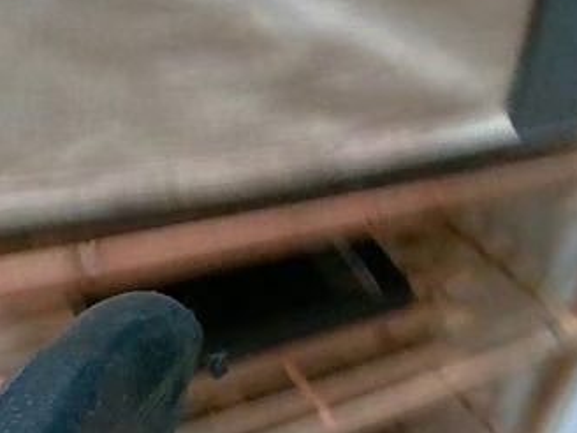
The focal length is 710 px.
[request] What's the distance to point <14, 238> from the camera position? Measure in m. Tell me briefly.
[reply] Looks like 0.349 m.
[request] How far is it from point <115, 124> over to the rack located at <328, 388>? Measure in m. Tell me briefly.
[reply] Roughly 0.295 m in a straight line.
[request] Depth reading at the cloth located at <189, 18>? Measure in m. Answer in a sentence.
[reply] I'd estimate 0.326 m.
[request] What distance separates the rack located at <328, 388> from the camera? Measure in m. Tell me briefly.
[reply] Maybe 0.549 m.
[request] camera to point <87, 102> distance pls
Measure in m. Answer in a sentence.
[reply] It's roughly 0.329 m from the lens.
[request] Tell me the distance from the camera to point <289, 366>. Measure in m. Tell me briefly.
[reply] Around 0.551 m.
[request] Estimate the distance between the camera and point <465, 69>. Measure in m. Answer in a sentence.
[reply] It's 0.409 m away.
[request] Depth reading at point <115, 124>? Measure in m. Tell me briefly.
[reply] 0.338 m, roughly.
